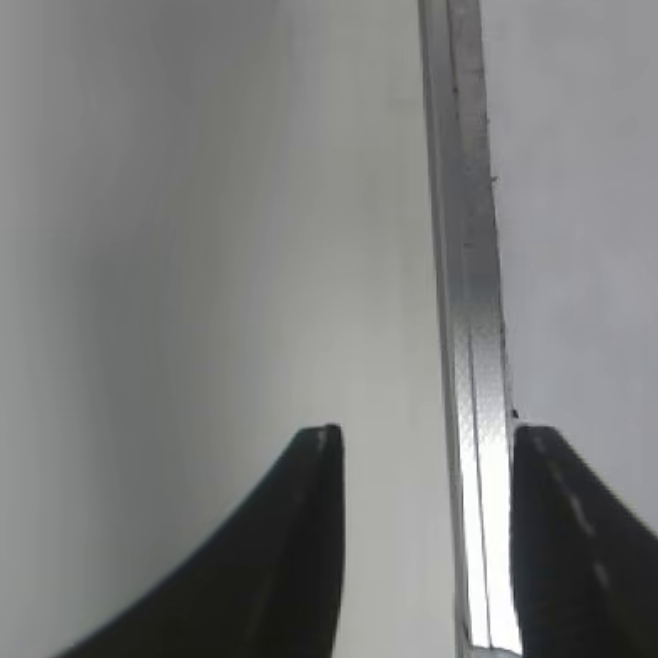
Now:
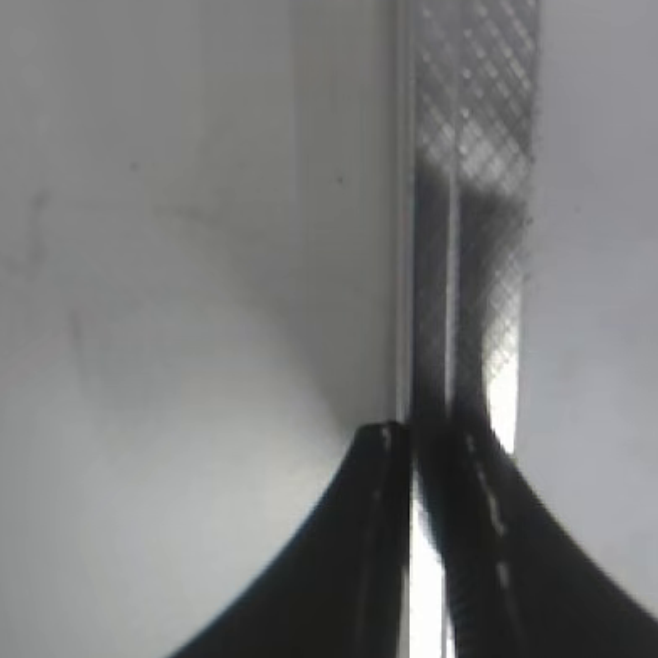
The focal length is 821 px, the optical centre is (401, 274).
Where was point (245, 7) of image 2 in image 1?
out of view
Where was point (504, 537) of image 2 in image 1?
on the gripper
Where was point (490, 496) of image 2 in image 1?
on the gripper
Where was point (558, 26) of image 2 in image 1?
out of view
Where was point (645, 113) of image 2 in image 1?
out of view
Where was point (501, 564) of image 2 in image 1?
on the gripper
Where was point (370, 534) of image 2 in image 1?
on the gripper
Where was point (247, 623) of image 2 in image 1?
on the gripper
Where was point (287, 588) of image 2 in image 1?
on the gripper
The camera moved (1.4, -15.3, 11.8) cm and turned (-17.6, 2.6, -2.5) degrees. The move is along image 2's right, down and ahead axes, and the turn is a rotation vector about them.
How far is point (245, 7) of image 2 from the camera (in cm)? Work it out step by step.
Same point in image 1: out of view, so can't triangulate
Depth ~ 9.6 cm
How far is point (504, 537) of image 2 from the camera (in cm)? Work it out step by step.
Same point in image 1: it moves with the camera, so can't triangulate
Depth ~ 8.6 cm
